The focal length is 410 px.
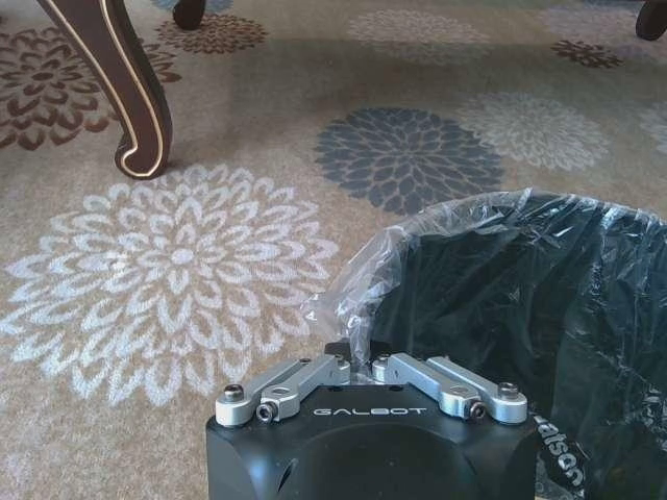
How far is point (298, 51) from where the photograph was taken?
111.9 centimetres

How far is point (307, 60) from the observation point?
1.08m

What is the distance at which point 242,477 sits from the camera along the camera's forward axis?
0.12 m

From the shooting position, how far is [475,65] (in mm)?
1148

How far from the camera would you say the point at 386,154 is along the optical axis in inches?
32.10

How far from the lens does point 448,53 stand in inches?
46.69

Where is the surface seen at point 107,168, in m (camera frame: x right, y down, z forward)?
(-0.403, -0.156, 0.725)

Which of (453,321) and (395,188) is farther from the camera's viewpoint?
(395,188)

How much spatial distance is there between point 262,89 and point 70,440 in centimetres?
79.8

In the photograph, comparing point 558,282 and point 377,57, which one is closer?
point 558,282

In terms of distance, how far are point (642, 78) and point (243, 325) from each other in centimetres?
132.9

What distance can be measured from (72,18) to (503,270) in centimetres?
60.9

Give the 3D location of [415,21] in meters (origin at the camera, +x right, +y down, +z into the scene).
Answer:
(0.264, -0.776, 1.349)

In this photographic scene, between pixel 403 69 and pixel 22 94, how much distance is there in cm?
89.0

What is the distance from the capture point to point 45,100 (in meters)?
0.86

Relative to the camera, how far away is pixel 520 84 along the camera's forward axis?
3.542 feet
